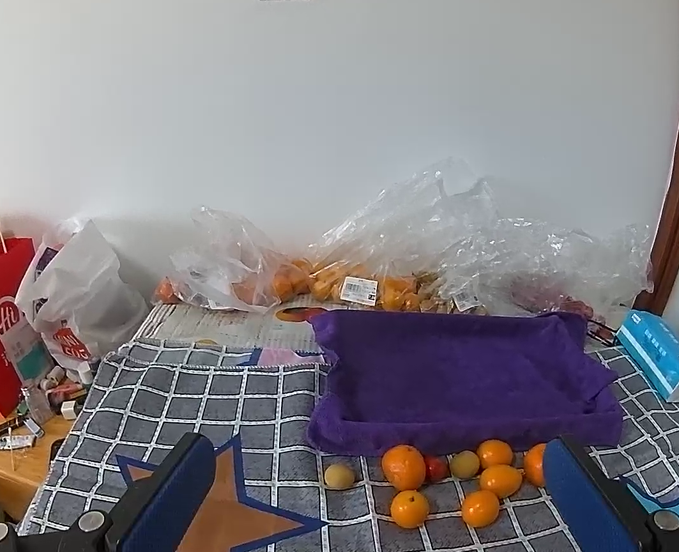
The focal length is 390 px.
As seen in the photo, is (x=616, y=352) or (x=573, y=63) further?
(x=573, y=63)

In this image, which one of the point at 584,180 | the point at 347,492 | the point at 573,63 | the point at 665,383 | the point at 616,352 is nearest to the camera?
the point at 347,492

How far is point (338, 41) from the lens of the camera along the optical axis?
1.740ft

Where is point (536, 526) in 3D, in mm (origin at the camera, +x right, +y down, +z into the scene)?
(167, 212, 255)

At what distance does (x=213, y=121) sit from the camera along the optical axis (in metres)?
0.581

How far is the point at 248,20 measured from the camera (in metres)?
0.513

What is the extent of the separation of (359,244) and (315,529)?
1.352 feet

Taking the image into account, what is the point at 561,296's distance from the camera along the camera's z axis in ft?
1.754

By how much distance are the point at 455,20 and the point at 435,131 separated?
0.196 metres

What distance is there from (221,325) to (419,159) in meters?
0.394

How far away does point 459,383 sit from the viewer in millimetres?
432

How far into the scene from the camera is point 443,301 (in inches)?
21.85

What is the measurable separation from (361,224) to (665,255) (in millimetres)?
641

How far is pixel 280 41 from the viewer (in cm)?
52.9

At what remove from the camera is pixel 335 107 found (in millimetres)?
574

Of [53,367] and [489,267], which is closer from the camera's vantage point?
[489,267]

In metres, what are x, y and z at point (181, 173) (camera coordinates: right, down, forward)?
(-0.268, -0.178, 0.614)

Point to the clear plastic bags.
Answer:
[426,252]

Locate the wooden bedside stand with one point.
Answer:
(4, 456)
